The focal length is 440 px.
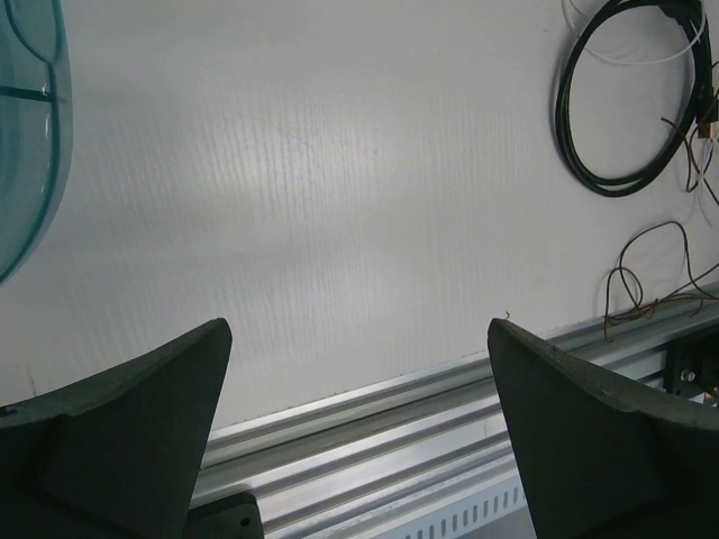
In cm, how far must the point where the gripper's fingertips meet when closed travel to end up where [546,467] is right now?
7.1

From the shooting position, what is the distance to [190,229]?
0.779ft

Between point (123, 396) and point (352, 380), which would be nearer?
point (123, 396)

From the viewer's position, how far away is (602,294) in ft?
1.249

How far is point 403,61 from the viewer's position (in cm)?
26.1

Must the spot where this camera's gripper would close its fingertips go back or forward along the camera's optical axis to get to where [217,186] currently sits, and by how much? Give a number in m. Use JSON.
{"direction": "forward", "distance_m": 0.088}

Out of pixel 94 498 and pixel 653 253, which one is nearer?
pixel 94 498

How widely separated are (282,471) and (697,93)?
0.433 metres

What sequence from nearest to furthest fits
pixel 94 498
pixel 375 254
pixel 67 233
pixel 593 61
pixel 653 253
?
pixel 94 498 < pixel 67 233 < pixel 375 254 < pixel 593 61 < pixel 653 253

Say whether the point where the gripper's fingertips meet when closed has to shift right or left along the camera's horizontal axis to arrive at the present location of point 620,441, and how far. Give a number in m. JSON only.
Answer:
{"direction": "right", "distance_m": 0.045}

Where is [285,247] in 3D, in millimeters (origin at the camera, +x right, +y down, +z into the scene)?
(-45, -17, 260)

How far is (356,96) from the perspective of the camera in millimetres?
255

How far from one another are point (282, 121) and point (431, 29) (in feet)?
0.357

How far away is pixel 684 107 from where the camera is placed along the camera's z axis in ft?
1.195

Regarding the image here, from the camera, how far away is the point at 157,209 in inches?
9.00

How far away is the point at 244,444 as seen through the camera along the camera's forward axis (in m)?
0.280

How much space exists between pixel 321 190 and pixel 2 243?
0.157 m

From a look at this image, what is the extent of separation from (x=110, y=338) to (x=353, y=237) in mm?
147

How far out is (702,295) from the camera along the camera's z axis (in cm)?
44.3

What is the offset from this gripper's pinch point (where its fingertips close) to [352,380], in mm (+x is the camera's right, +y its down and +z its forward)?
(-5, 54, 151)

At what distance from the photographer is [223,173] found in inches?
9.33

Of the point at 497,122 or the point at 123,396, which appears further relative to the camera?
the point at 497,122

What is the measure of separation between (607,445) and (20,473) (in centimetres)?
9.1

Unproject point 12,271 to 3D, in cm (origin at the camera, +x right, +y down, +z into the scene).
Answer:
(-11.7, -0.2, 14.5)

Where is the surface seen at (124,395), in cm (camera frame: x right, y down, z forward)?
(-4.6, 2.3, 8.4)

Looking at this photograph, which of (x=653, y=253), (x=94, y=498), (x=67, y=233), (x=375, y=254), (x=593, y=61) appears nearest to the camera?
(x=94, y=498)
